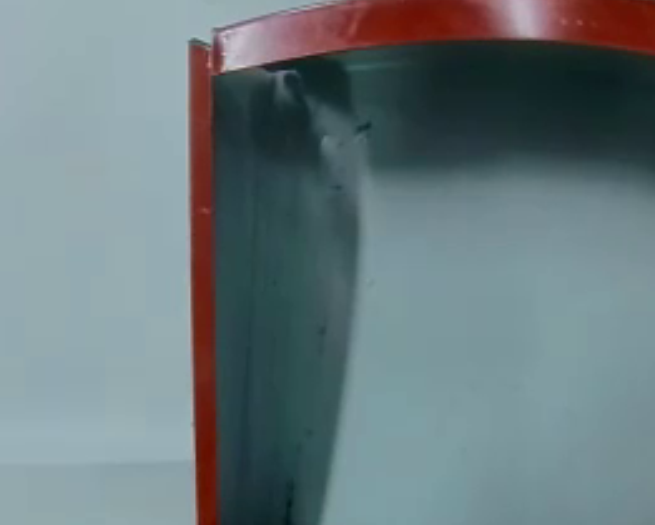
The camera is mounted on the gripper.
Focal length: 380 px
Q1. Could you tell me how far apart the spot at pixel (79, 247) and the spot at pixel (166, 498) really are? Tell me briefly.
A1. Looks like 78 centimeters.

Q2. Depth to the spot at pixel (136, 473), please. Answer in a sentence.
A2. It's 83 centimeters away.

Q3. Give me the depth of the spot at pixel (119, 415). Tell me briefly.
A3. Looks like 96 centimeters.

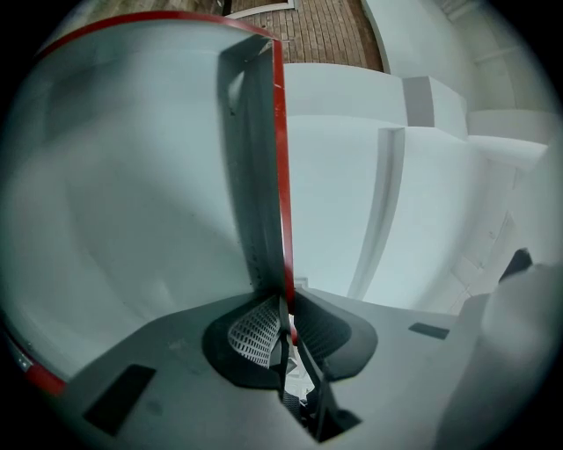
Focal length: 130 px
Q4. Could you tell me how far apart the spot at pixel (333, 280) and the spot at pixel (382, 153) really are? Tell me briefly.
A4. Looks like 143 centimeters.

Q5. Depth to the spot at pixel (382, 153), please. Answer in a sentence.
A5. It's 86 centimeters away.

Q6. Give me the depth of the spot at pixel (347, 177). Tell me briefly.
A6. Looks like 99 centimeters.

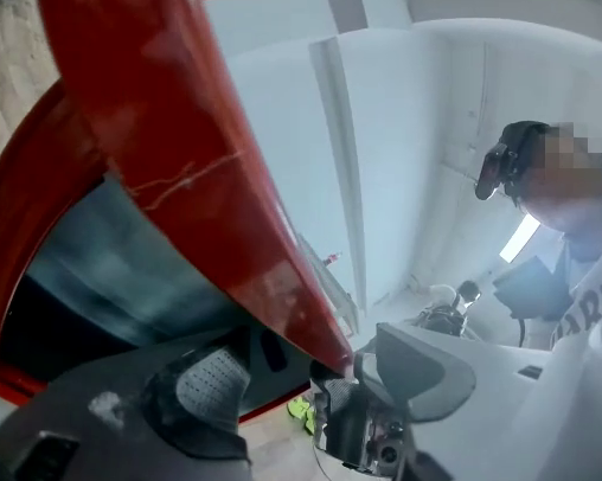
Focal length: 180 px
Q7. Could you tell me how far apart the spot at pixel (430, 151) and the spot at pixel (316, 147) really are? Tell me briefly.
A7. Looks like 159 centimeters.

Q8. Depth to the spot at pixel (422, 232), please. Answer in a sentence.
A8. It's 297 centimeters away.

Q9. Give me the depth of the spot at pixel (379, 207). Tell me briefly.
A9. Looks like 201 centimeters.

